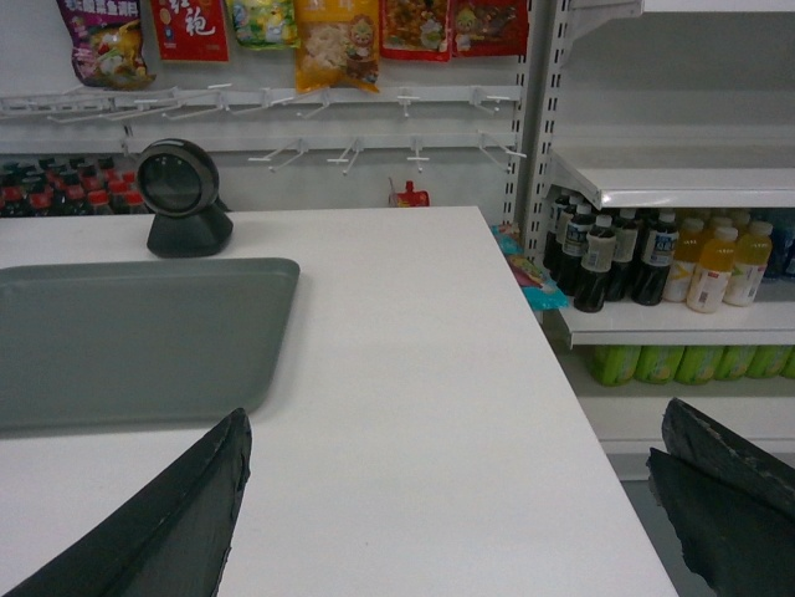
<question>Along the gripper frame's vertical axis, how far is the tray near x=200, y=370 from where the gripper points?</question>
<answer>18.7 cm down</answer>
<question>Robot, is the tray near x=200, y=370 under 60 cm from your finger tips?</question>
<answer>yes</answer>
